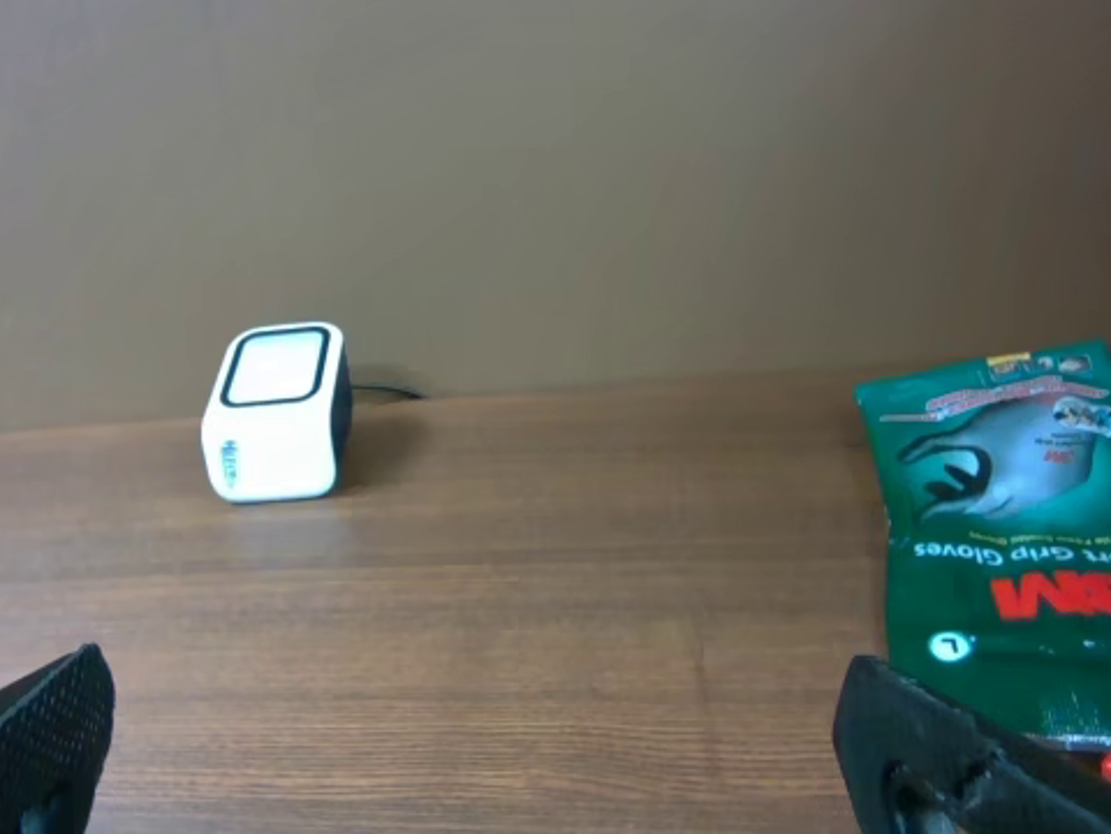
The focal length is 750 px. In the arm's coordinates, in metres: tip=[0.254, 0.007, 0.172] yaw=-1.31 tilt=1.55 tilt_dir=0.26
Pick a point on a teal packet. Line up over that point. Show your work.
Teal packet: at (1054, 566)
Going straight down, the gripper lands: below the image
Offset right in the image ~ 0.251 m
Offset up in the image ~ 0.211 m
Image right, in the arm's axes = (cos(yaw), sin(yaw)) = (cos(-1.31), sin(-1.31)) = (0.258, -0.966)
Image up, in the arm's axes = (-sin(yaw), cos(yaw)) = (0.966, 0.258)
Move = offset right * image right + offset up * image up = 0.251 * (0.258, -0.966) + 0.211 * (0.966, 0.258) = (0.269, -0.188) m
Goal = tip + move = (0.254, 0.007) + (0.269, -0.188) = (0.523, -0.181) m
Distance to move = sqrt(0.269**2 + (-0.188)**2) = 0.328 m
Lined up already (within 0.02 m)? 0.328 >= 0.02, so no
